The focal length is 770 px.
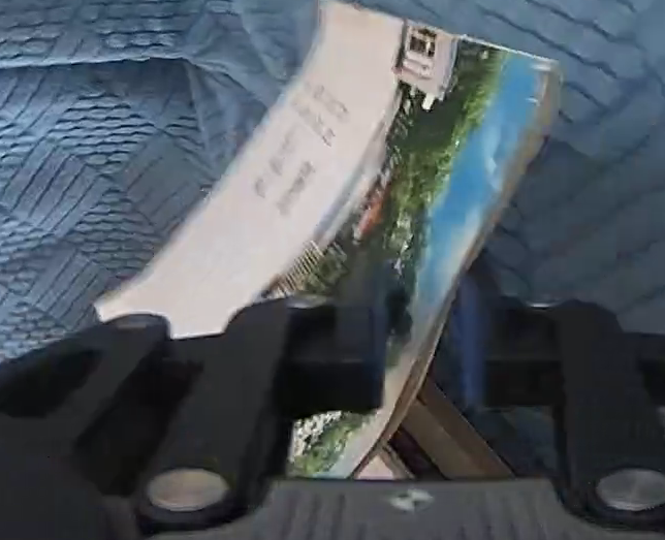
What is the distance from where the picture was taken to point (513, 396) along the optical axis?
0.10m

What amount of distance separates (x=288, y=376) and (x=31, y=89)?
15.94 inches

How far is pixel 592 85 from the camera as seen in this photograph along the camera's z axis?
0.19 metres

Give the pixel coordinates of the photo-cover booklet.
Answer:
(392, 171)

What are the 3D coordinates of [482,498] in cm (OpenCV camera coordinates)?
(1.2, 2.0, 6.2)

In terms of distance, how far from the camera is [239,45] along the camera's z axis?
41.0 centimetres

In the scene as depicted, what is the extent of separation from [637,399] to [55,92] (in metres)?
0.44

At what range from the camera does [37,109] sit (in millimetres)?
448

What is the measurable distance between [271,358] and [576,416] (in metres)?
0.04

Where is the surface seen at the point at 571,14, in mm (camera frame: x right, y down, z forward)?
(65, -68, 193)

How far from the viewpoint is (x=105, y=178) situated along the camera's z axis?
50.5 centimetres

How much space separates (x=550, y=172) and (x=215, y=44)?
264 millimetres

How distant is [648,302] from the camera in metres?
0.19

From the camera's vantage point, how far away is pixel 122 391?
0.267 ft

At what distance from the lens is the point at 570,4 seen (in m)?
0.19
